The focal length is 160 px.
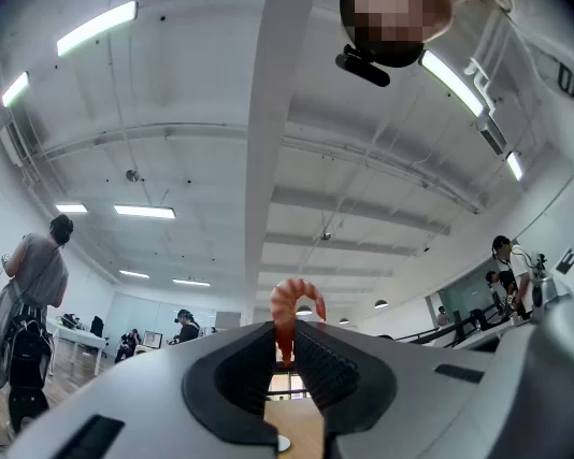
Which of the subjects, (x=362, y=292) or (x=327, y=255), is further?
(x=362, y=292)

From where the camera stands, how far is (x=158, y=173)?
2616mm

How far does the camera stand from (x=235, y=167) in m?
2.735

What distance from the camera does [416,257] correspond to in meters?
5.471

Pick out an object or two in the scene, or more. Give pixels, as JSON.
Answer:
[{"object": "pink shrimp", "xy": [292, 298]}, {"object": "plate", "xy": [282, 442]}]

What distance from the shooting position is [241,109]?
6.031 ft

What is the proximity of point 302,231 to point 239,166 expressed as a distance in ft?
7.555

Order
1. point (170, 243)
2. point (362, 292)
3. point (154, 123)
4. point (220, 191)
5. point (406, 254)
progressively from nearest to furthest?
1. point (154, 123)
2. point (220, 191)
3. point (170, 243)
4. point (406, 254)
5. point (362, 292)

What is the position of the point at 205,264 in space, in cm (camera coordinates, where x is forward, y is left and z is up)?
(533.2, 289.7, -123.4)

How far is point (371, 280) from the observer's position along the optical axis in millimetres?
6604

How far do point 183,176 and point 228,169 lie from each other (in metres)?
0.935

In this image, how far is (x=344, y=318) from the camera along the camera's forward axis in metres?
6.951

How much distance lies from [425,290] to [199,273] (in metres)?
8.761

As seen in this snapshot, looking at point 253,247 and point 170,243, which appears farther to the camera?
point 170,243

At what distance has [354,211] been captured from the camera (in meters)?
3.498

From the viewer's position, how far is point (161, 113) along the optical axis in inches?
66.85

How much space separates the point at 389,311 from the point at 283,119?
7.743m

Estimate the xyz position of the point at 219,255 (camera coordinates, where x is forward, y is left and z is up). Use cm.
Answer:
(487.0, 212.9, -79.8)
